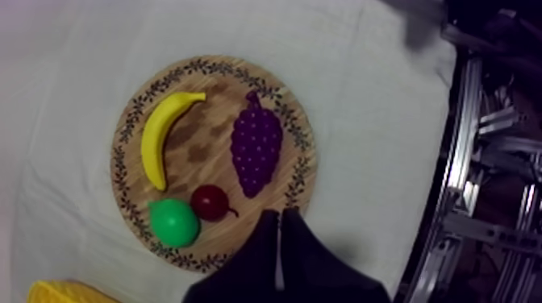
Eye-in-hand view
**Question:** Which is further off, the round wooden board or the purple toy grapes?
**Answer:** The round wooden board

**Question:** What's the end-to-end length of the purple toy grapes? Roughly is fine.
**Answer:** 5 inches

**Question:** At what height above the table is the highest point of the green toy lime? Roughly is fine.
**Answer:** 2 inches

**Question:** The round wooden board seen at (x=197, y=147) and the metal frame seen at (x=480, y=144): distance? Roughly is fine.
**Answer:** 18 inches

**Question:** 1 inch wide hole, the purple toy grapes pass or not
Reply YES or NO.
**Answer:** NO

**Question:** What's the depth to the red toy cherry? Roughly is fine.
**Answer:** 16 inches

